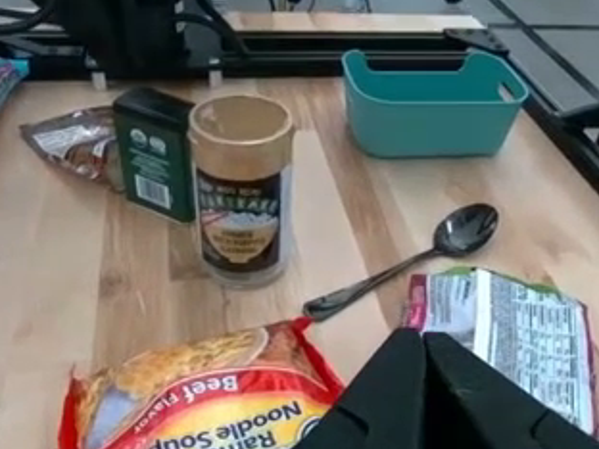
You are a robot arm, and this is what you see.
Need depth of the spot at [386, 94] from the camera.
Approximately 23.0 in.
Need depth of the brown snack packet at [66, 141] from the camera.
Approximately 21.0 in.
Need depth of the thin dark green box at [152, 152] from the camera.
Approximately 17.2 in.
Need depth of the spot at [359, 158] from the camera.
Approximately 21.4 in.
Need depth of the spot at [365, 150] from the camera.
Approximately 21.6 in.
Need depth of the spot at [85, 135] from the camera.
Approximately 21.2 in.
